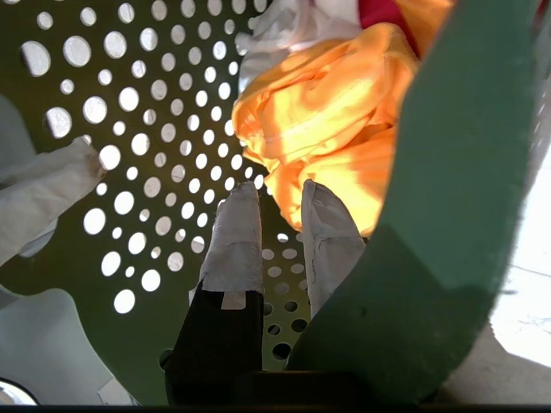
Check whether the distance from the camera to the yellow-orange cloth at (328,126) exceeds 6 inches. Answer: yes
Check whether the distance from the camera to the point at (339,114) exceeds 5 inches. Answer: yes
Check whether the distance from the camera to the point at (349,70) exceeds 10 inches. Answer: no
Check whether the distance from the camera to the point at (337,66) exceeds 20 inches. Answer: no
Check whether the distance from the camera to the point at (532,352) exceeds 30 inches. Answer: no
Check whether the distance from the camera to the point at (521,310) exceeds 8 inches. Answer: yes
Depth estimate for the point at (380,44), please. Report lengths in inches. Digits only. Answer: 8.1
